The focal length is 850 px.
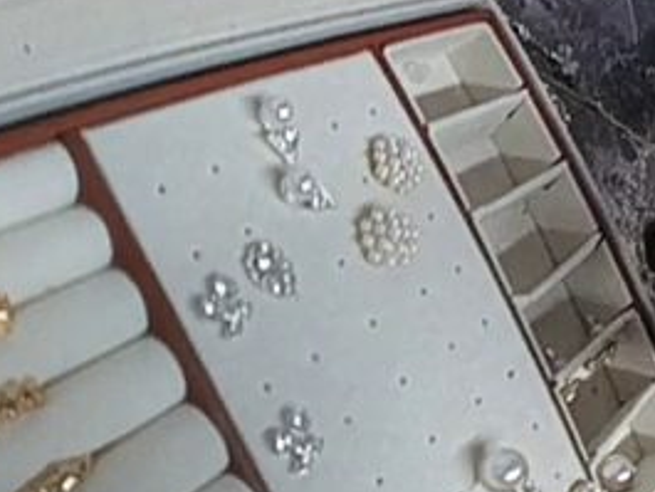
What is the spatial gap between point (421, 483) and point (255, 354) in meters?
0.048

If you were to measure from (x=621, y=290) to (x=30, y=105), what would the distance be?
7.12 inches

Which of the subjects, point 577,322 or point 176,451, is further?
point 577,322

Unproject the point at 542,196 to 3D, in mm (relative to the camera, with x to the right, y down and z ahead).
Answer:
(67, -16, 261)

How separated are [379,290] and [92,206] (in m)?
0.067

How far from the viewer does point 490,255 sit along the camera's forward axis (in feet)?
0.708

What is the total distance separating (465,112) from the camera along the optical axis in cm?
23.0

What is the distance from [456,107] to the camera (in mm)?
243

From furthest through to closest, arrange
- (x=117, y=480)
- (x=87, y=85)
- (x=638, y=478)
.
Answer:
1. (x=638, y=478)
2. (x=87, y=85)
3. (x=117, y=480)

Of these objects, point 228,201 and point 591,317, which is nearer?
point 228,201

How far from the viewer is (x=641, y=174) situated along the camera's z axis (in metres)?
0.408

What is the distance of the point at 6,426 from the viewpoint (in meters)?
0.130

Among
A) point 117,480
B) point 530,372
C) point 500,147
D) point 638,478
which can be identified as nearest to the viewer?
point 117,480

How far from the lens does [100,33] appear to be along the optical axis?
0.549 ft

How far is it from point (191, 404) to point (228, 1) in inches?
3.74

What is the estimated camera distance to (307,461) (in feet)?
0.517

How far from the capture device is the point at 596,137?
0.392m

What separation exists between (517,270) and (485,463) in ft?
0.253

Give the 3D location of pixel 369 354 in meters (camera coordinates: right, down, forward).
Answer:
(0.009, 0.023, 0.179)

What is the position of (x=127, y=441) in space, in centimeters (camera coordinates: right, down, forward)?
(-3.5, 3.4, 14.2)

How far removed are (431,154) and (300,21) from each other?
0.153ft

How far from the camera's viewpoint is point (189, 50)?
180 mm
